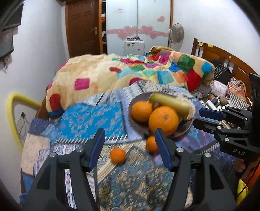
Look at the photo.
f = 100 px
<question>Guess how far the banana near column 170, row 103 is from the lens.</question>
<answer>Approximately 22.0 centimetres.</answer>
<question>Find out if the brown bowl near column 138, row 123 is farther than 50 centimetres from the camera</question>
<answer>No</answer>
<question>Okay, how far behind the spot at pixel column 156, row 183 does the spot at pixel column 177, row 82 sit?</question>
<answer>Around 43.0 centimetres, I think.</answer>
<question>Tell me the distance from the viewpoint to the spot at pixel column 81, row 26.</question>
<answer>The camera is 165.7 centimetres from the spot at pixel column 81, row 26.</answer>
